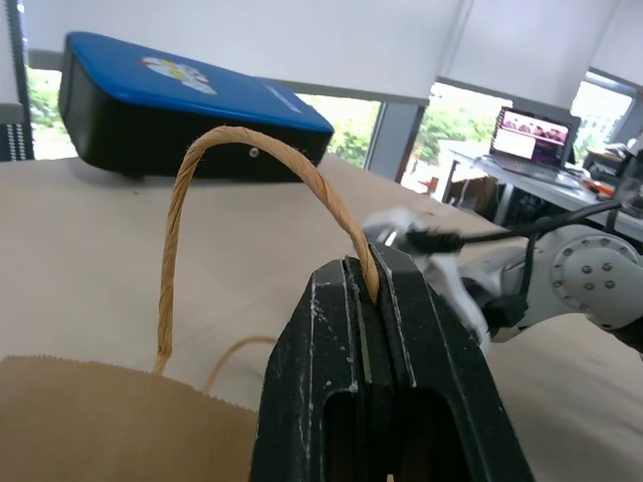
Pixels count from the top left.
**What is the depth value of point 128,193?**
0.475 metres.

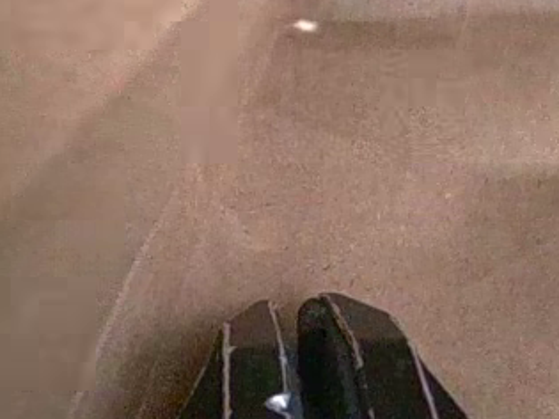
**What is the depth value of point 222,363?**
0.072 metres.

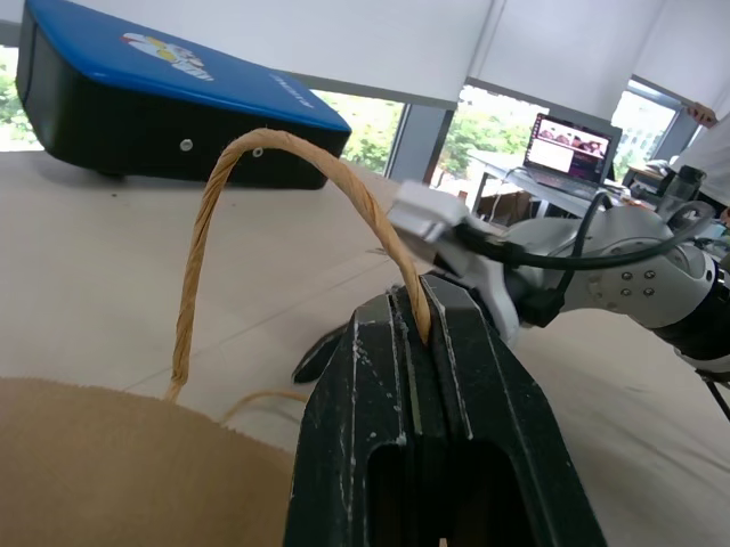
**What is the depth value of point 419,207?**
0.222 metres.

